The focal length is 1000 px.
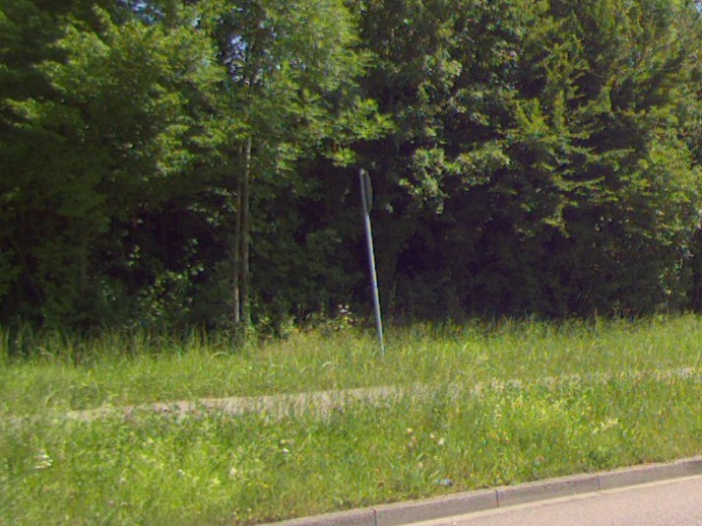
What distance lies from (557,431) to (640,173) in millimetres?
12335

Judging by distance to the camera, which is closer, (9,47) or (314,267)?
(9,47)

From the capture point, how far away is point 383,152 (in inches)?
793

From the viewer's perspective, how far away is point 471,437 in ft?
26.7

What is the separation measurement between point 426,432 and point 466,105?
12.7m

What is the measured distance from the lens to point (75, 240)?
17828 millimetres

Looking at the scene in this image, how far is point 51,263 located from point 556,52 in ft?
35.3

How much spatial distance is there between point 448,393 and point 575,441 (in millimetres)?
1363

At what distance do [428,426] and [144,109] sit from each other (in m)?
8.75

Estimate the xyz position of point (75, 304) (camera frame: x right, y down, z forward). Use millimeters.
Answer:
(-4577, 669, 18183)

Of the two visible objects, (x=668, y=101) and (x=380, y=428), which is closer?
(x=380, y=428)

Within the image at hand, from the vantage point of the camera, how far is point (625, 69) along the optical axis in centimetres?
2029

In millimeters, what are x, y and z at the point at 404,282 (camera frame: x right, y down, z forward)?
(1099, 388, 20064)

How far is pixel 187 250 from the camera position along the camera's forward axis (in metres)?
20.7

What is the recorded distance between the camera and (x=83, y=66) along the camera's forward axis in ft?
46.1

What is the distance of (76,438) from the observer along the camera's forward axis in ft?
24.4

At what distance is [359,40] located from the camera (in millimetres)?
19929

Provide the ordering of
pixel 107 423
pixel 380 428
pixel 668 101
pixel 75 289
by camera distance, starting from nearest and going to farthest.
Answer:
pixel 107 423 → pixel 380 428 → pixel 75 289 → pixel 668 101

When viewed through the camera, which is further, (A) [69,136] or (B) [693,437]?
(A) [69,136]

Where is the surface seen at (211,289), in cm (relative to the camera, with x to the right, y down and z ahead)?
(-235, 45, 1823)

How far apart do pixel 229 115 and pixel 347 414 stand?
8.21 meters

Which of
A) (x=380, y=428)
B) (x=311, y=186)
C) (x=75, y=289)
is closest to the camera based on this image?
(x=380, y=428)

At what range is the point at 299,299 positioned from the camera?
19.8 metres
